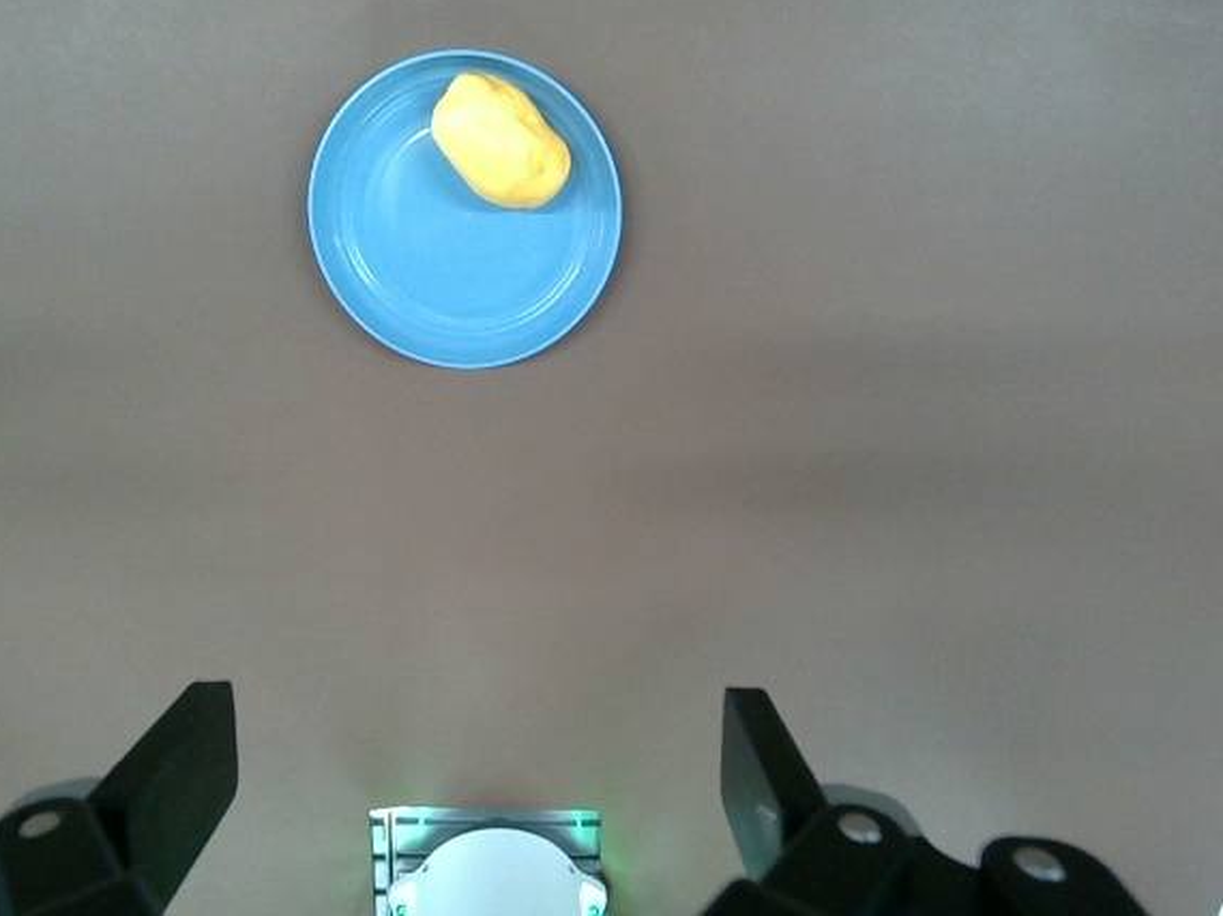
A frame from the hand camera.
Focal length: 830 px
Would it be a mistake to say the yellow potato is bigger than the blue plate @ <462, 282>?
A) no
B) yes
-> B
Is the arm less likely to bump nearby things while moving the yellow potato than while moving the blue plate @ <462, 282>?
A) no
B) yes
-> B
